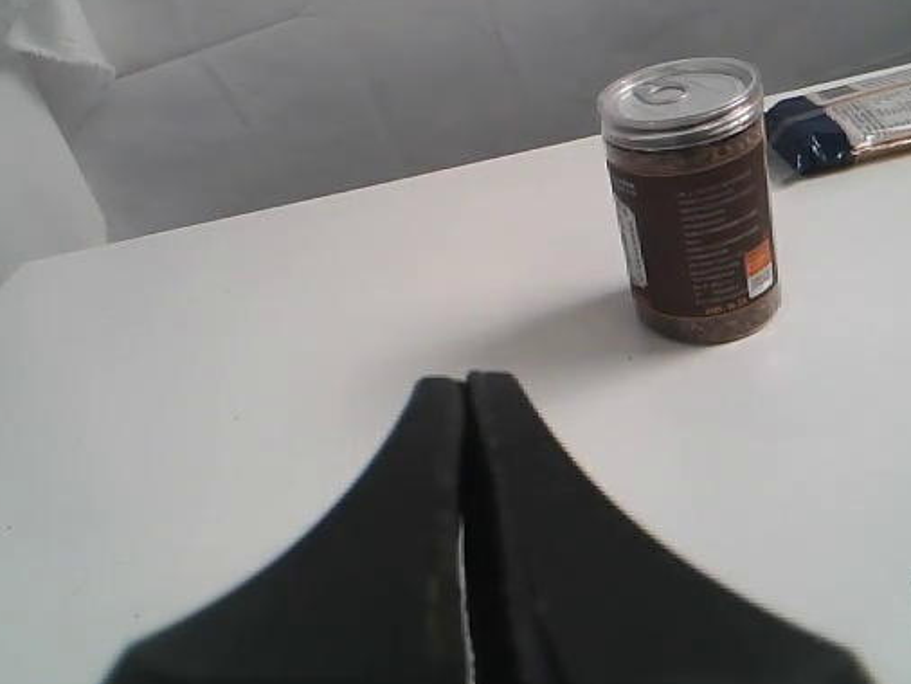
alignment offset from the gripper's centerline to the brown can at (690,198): right by 97 mm, down by 45 mm
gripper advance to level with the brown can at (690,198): 259 mm
